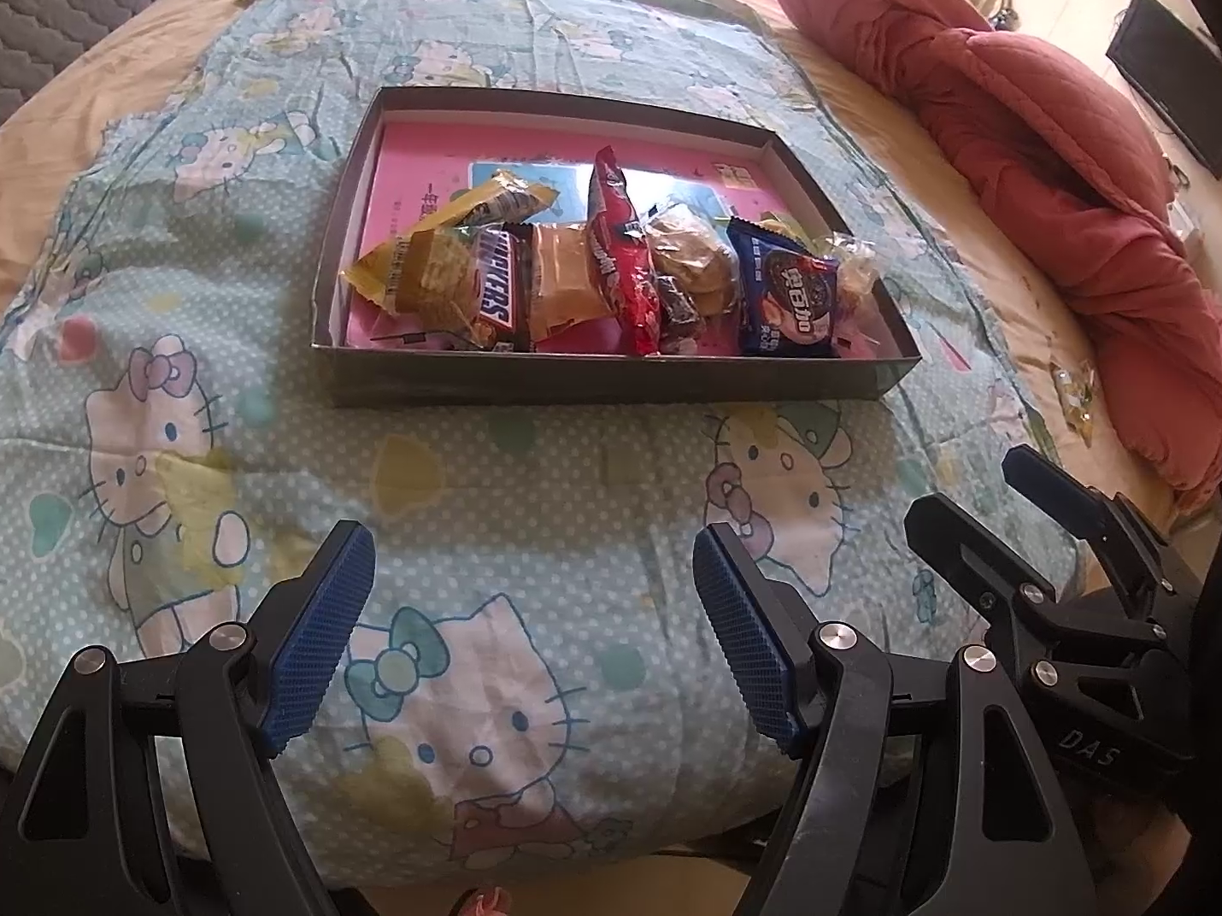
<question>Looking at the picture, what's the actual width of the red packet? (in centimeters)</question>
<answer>2.5 centimeters</answer>
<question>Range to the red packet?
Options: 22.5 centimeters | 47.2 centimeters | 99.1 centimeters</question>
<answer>22.5 centimeters</answer>
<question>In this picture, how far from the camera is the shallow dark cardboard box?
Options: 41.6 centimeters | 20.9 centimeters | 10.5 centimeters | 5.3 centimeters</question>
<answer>20.9 centimeters</answer>
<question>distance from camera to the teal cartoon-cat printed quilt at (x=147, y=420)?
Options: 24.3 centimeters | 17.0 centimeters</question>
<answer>17.0 centimeters</answer>
